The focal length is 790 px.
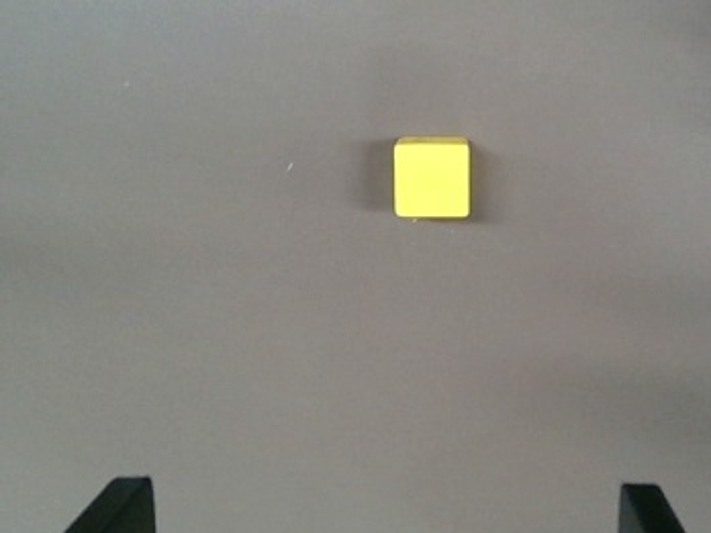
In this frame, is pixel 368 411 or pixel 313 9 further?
pixel 368 411

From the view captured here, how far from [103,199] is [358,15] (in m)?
0.232

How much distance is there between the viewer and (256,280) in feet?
1.988

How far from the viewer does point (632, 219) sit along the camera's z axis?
21.92 inches

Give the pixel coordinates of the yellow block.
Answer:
(436, 178)

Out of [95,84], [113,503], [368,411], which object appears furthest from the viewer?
[368,411]

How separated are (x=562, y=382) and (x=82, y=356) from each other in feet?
1.211

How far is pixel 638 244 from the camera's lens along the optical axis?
1.840ft

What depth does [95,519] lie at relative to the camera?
0.453ft

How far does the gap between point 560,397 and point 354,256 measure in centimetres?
19.1

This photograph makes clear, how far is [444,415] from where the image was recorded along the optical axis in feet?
2.017

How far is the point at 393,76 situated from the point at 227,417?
0.293 metres

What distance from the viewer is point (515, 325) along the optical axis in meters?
0.589

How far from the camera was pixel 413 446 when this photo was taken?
2.049 feet

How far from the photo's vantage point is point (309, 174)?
1.902 ft

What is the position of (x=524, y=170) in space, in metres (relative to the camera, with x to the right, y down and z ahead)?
(0.122, -0.069, 0.559)

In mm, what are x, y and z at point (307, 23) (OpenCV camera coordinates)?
(-33, -171, 552)

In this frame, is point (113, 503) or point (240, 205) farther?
point (240, 205)
